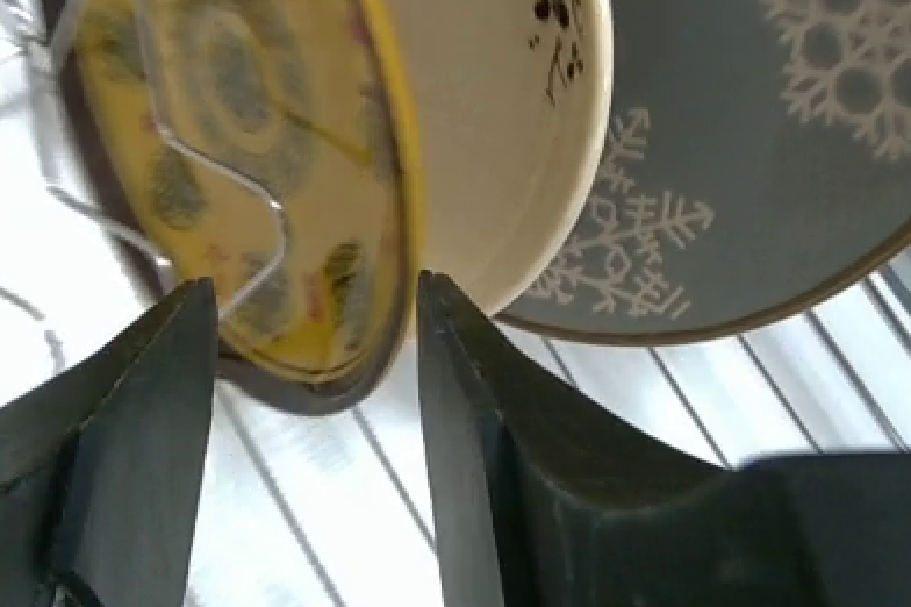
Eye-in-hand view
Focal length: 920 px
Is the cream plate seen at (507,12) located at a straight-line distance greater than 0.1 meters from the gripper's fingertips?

no

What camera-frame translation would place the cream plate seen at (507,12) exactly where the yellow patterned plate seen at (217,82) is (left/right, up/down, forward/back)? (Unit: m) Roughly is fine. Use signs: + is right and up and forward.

[-0.06, -0.01, 0.02]

